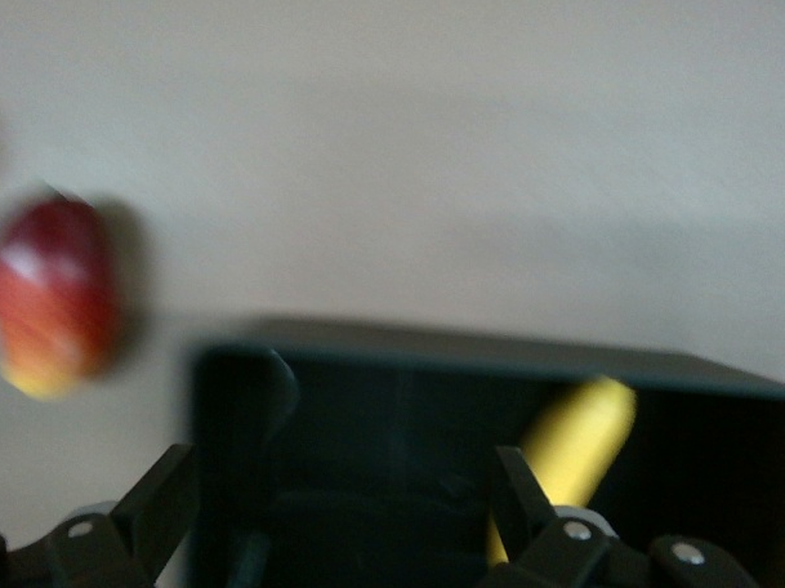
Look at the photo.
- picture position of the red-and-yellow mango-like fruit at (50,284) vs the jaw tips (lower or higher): higher
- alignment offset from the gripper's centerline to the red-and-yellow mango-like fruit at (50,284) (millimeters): left by 164, then up by 53
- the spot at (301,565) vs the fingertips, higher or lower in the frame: lower
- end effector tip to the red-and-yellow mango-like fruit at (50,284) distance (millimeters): 202
